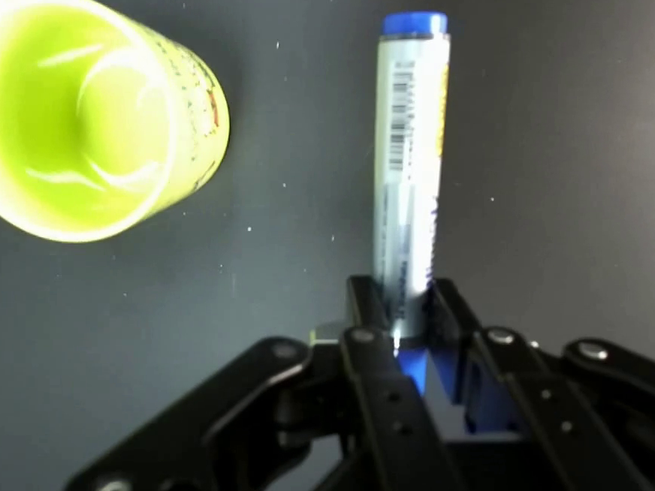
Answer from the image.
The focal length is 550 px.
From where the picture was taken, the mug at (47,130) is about 25.0 cm away.
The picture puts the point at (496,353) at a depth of 12.2 cm.
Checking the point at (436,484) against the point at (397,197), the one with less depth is the point at (436,484).
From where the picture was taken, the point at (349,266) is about 30.0 cm away.
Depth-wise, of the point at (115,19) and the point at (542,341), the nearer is the point at (115,19).
